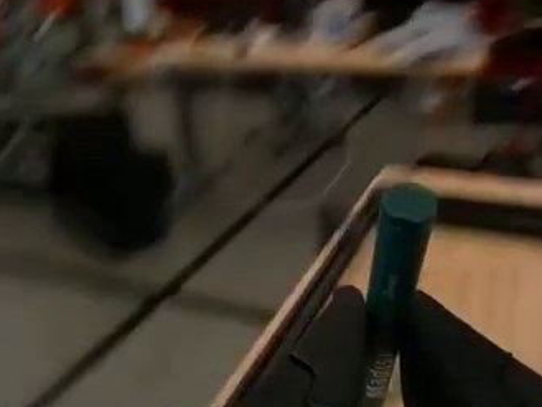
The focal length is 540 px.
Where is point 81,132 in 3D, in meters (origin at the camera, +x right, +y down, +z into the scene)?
(-0.739, -0.277, 2.241)

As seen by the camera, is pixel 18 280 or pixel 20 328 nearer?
pixel 20 328

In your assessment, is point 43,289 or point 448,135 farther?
point 448,135

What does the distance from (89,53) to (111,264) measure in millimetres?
996

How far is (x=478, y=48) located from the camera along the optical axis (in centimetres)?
209.1

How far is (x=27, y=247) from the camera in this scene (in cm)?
260.4

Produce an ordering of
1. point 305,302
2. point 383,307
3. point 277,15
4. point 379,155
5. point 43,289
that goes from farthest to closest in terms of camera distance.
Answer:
point 277,15
point 379,155
point 43,289
point 305,302
point 383,307

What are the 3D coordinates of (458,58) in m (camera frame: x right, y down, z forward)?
(0.727, -0.561, 2.008)

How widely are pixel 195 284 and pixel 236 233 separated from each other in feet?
1.44

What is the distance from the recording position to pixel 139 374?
173.3cm

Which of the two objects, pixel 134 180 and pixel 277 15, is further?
pixel 277 15

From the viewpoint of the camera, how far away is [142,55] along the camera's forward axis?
99.35 inches

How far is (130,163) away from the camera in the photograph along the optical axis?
7.567 feet

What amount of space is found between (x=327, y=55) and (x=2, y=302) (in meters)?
1.63

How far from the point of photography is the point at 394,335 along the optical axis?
0.312 feet

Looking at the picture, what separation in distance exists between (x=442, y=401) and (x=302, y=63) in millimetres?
2239

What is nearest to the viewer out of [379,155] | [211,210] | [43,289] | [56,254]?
[43,289]

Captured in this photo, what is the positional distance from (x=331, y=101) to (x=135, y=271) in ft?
5.80

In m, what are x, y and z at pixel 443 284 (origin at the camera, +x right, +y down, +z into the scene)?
(0.187, 0.087, 0.555)

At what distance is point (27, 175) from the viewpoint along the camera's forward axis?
9.689ft

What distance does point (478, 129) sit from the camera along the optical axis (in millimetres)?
3668

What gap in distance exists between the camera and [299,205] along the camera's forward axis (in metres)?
2.81

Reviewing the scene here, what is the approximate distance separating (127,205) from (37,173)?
821mm
